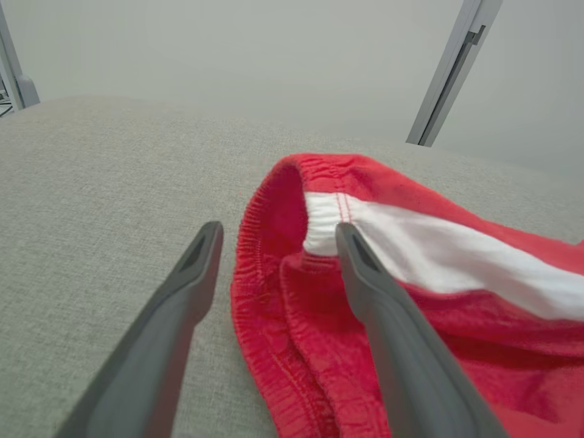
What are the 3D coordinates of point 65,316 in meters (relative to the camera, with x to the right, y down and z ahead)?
(-0.121, 0.052, 0.156)

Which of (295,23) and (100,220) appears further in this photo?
(295,23)

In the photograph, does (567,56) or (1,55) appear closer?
(567,56)

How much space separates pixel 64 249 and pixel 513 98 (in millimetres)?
801

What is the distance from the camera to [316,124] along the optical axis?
2.288 feet

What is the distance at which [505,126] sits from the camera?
0.65 metres

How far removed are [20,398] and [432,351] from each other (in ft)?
0.57

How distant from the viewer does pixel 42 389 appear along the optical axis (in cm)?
13.1

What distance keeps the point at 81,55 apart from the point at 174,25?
10.11 inches

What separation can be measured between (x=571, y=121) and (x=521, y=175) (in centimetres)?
44.2

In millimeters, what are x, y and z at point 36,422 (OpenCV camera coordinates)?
(-110, 88, 123)

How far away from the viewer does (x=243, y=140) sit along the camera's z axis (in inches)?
13.09

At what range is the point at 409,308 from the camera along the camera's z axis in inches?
2.82

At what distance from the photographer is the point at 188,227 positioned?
0.699ft

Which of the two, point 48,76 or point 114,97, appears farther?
point 48,76

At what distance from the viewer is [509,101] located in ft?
2.03

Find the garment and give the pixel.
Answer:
[569, 261]

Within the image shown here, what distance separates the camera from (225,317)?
16.7 cm
